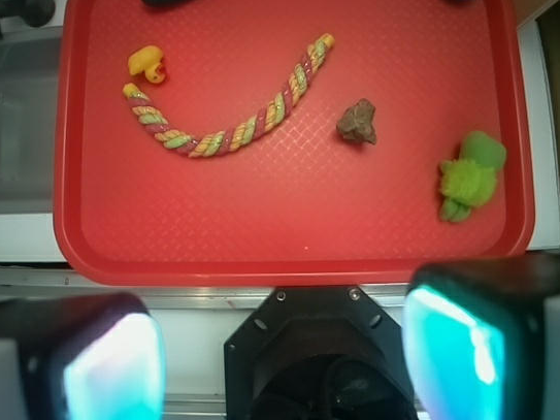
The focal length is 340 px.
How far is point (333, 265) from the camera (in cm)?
27.4
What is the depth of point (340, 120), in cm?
27.6
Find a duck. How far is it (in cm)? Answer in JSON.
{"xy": [147, 64], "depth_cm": 27.6}
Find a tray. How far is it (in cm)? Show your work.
Location: (281, 241)
Edge pixels: (59, 115), (525, 115)
Span in pixels = 525 - 59 = 466 px
Actual span ~ 39.3 cm
Depth = focal length * actual span / span in pixels = 340 * 39.3 / 466 = 28.7 cm
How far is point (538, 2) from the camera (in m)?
0.245
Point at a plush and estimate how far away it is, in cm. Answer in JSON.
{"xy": [468, 175], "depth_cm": 26.5}
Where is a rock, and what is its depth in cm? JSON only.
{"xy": [359, 121], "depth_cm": 26.9}
